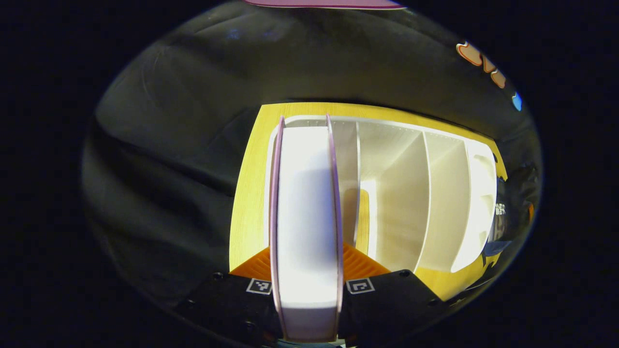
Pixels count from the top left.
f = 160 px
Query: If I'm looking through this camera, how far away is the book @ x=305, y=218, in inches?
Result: About 3.2 in from the camera.
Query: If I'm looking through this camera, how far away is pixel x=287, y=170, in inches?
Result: About 3.6 in from the camera.
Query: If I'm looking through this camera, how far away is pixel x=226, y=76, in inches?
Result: About 8.4 in from the camera.
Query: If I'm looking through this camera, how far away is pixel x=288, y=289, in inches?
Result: About 2.6 in from the camera.
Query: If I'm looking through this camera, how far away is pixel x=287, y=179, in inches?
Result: About 3.5 in from the camera.
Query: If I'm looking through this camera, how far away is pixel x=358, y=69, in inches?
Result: About 8.5 in from the camera.
